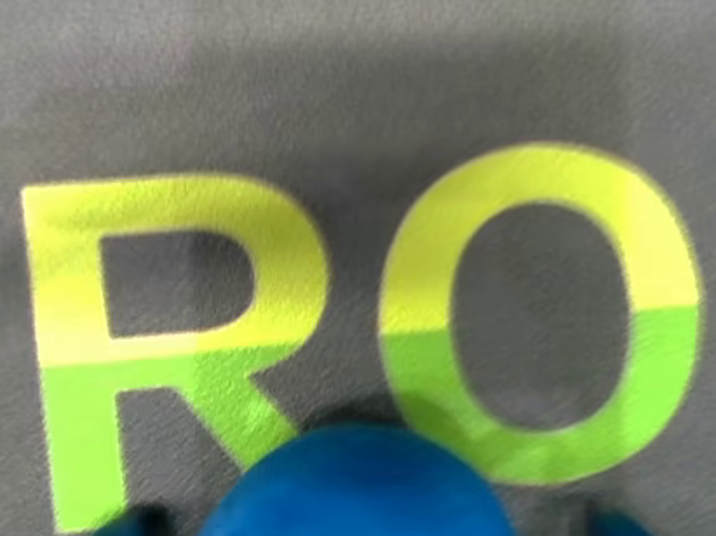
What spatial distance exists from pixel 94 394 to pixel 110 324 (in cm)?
1.1

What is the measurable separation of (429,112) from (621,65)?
3.2 centimetres

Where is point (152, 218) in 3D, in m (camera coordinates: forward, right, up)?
(0.098, -0.032, 0.008)

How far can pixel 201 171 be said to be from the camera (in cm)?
9.7

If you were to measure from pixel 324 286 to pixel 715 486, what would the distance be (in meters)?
0.07

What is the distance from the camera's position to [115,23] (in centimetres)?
9.6

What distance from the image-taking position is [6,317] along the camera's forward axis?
10.0 cm

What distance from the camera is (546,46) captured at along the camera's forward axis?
94 mm

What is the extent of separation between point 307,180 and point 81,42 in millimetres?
41

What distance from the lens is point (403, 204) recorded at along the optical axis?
0.317ft

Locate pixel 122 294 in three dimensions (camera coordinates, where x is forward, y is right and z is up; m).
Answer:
(0.099, -0.036, -0.004)

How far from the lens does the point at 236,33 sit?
96 mm

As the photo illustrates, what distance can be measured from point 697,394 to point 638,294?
0.02m

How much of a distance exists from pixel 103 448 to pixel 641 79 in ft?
0.34

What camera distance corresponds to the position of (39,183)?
0.10 m

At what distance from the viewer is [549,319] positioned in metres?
0.10

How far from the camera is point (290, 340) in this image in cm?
9.8

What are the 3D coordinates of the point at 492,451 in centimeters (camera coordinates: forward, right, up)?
(9.9, 2.2, -3.0)
